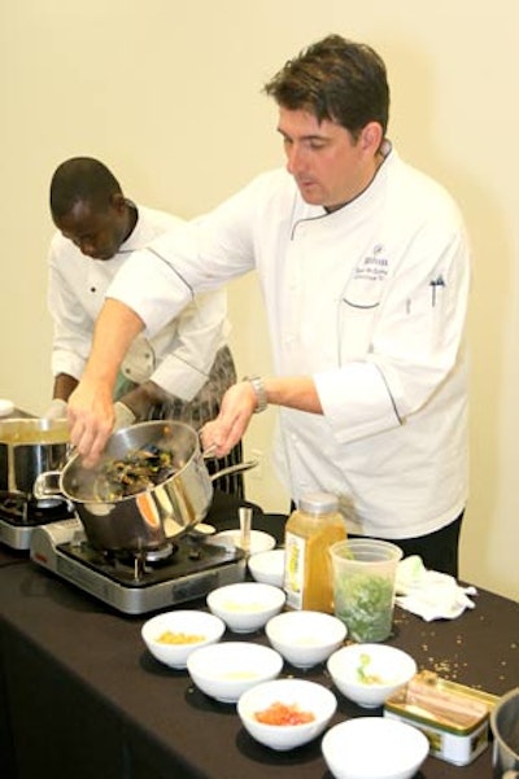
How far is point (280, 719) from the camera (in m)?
1.050
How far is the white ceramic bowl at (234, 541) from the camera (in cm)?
151.7
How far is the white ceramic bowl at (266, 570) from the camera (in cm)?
141.2
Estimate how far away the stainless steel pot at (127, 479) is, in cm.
131.6
